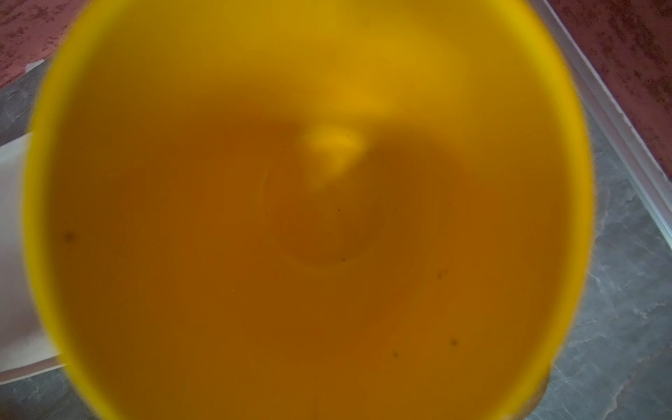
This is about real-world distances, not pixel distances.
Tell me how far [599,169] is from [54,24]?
26.02 inches

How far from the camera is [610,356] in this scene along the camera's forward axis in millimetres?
185

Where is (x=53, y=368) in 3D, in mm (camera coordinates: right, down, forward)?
(-301, 166, 254)

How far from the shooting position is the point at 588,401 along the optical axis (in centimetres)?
18.4

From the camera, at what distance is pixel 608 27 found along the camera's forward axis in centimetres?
21.9

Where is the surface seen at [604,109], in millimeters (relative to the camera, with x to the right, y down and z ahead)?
(240, -77, 207)

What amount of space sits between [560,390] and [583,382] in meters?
0.019

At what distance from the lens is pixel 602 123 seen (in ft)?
0.672

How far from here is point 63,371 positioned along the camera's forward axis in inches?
10.66

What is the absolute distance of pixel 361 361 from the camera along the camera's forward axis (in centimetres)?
7.4

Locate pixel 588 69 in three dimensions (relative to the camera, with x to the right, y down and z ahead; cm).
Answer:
(23.3, -11.4, 21.3)

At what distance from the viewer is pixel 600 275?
192mm

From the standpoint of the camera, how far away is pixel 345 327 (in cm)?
8.7

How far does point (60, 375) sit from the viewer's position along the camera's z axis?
271 mm
